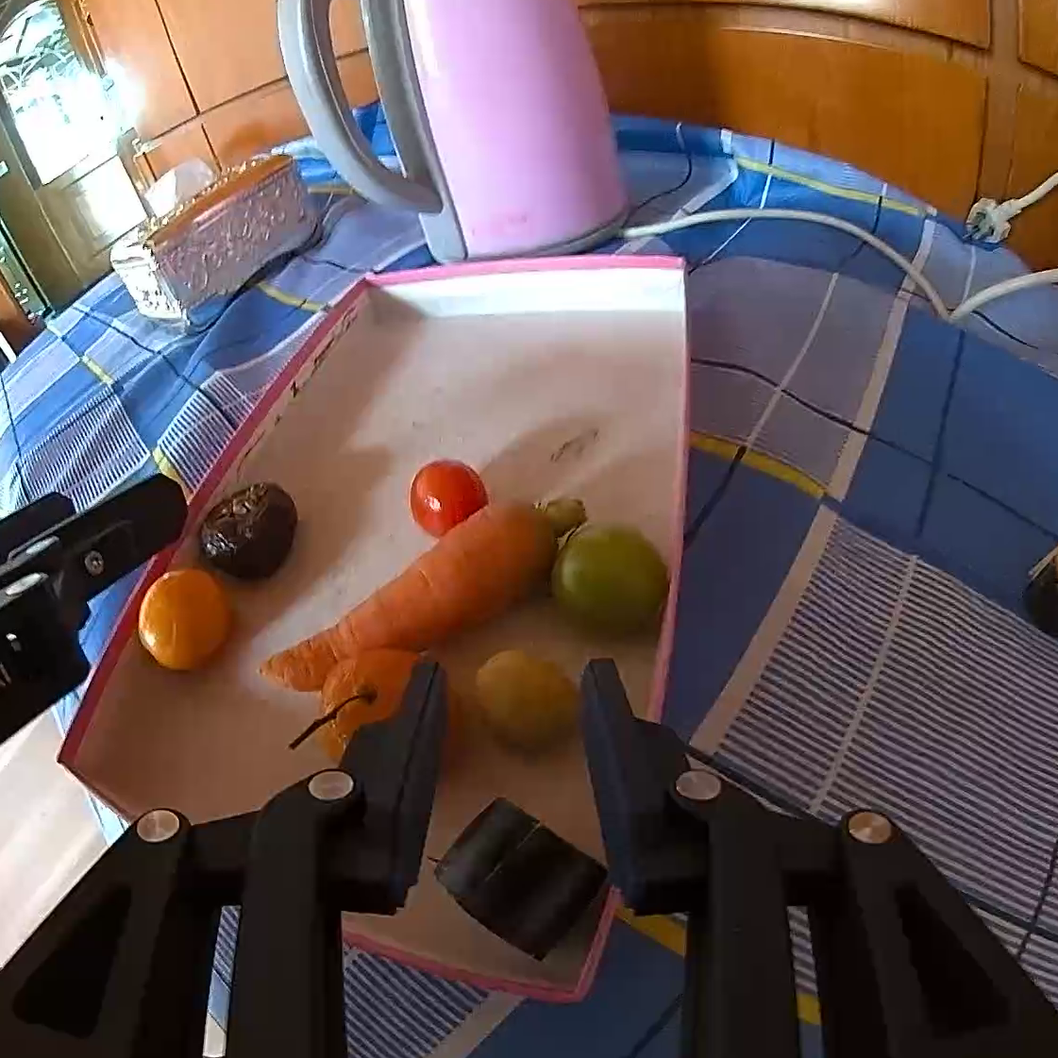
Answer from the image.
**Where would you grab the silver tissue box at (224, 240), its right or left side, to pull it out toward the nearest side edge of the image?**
left

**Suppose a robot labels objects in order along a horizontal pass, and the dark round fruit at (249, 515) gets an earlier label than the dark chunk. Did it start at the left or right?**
left

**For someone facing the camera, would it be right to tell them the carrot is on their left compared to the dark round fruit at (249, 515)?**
yes

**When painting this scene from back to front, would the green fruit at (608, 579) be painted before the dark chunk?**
yes

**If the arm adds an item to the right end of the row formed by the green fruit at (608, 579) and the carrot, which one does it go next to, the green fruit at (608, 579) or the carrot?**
the green fruit

